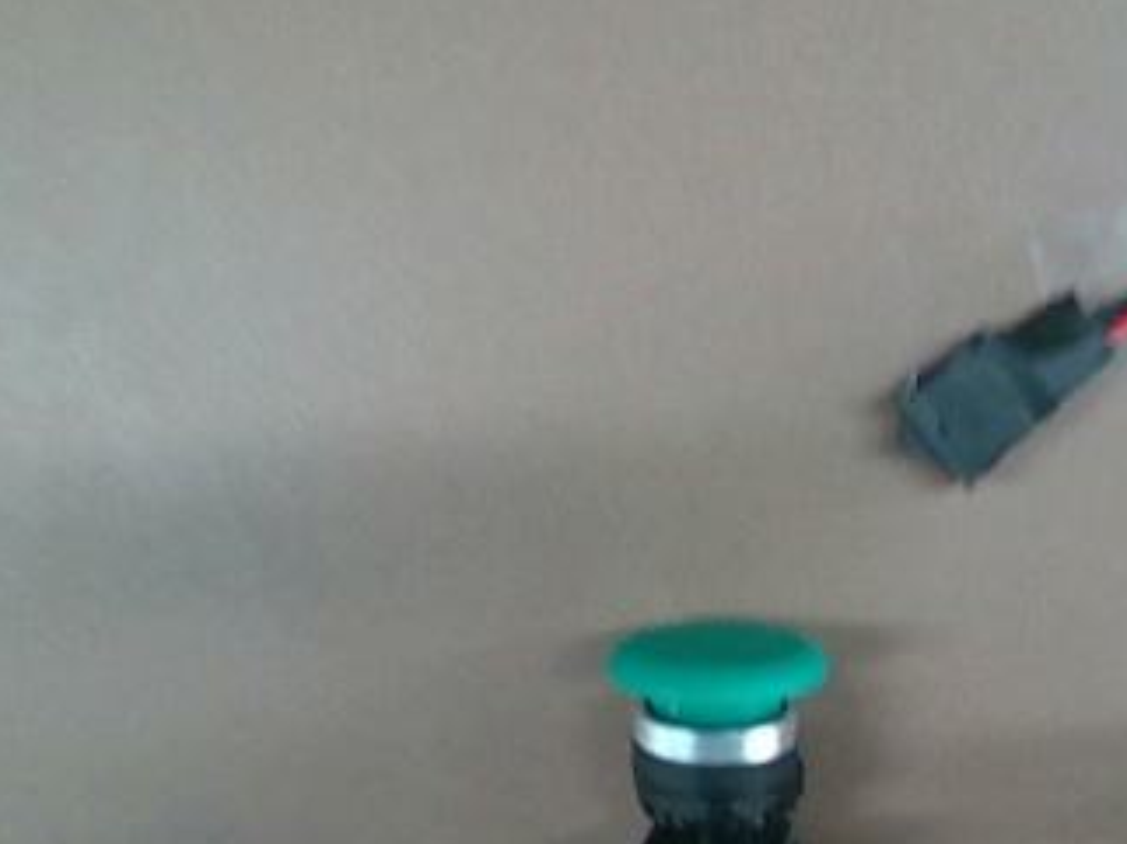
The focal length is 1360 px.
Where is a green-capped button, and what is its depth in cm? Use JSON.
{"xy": [705, 674], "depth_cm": 23.0}
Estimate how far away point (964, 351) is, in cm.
23.0
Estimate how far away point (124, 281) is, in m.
0.256
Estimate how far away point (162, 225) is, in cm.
25.4
